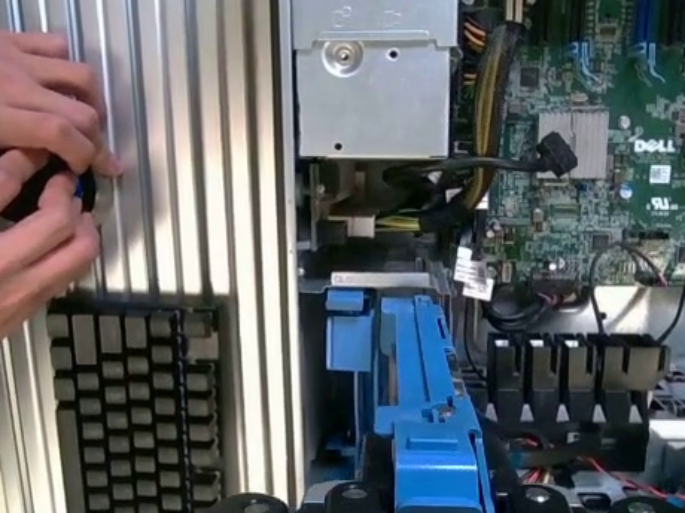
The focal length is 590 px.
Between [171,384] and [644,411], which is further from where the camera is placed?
[171,384]

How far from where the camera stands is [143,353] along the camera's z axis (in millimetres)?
421

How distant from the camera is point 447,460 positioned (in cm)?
11.6

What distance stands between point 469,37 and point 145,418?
13.28 inches

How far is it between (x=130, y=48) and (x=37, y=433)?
306 mm

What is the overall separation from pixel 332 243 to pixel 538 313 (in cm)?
17.7

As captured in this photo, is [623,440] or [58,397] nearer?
[623,440]

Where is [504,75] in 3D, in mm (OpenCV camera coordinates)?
(83, -93, 299)

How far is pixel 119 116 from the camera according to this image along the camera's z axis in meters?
0.432

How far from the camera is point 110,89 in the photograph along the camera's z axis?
43.0cm

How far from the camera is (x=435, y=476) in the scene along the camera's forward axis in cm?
11.2

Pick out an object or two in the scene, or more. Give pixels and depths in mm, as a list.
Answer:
- motherboard (611, 101): 371 mm

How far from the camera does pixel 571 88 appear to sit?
1.222 ft

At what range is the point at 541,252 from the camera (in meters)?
0.391

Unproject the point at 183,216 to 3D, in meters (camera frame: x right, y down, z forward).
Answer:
(-0.114, -0.029, 0.438)

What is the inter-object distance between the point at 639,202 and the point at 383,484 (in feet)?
1.097

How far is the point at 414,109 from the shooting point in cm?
24.2
